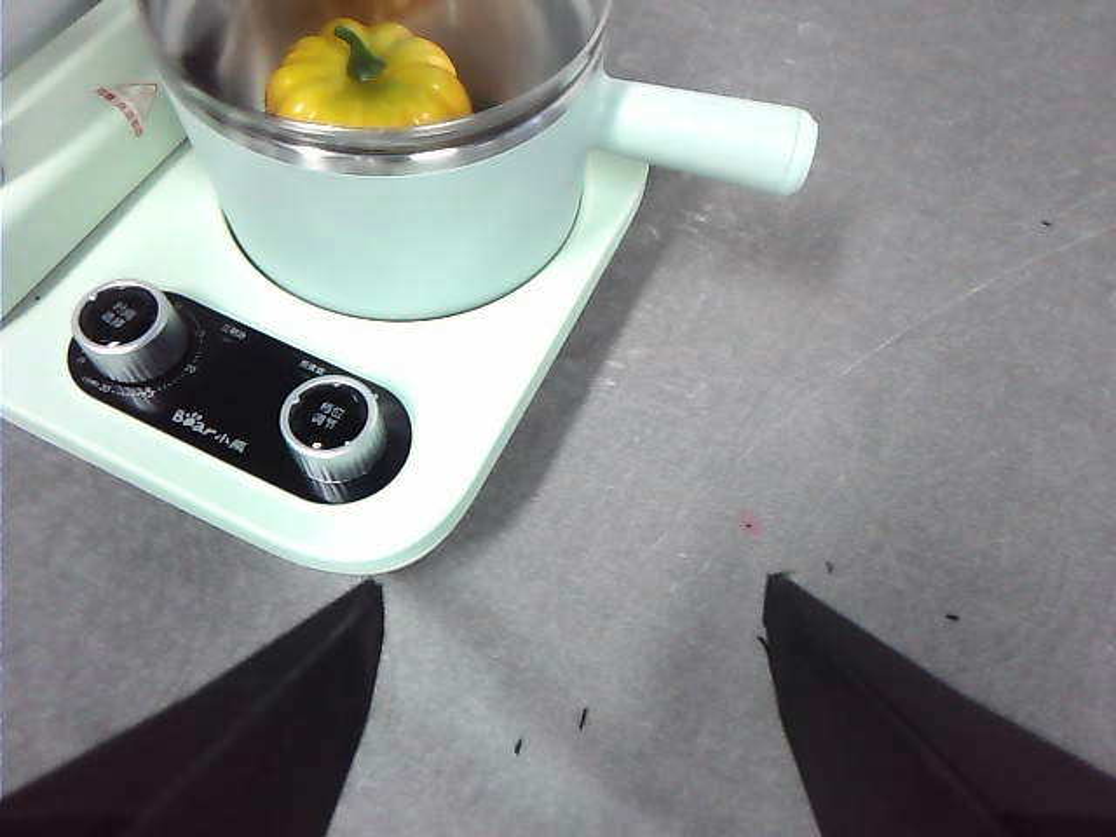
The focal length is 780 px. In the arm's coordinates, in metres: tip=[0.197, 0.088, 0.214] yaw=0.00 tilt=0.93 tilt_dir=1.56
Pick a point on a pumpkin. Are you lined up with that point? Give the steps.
Pumpkin: at (368, 79)
Going straight down, the gripper lands at: (559, 781)
Error right in the image: about -0.078 m
Error up in the image: about 0.227 m
Image right, in the arm's axes = (cos(yaw), sin(yaw)) = (cos(0.00), sin(0.00)) = (1.000, 0.000)
Image up, in the arm's axes = (-sin(yaw), cos(yaw)) = (0.000, 1.000)
Move = error right * image right + error up * image up = -0.078 * (1.000, 0.000) + 0.227 * (0.000, 1.000) = (-0.078, 0.227) m
Target = tip + move = (0.197, 0.088) + (-0.078, 0.227) = (0.119, 0.315) m
Length of the move = sqrt((-0.078)^2 + 0.227^2) = 0.240 m
Lined up (within 0.02 m)? 0.240 >= 0.02, so no
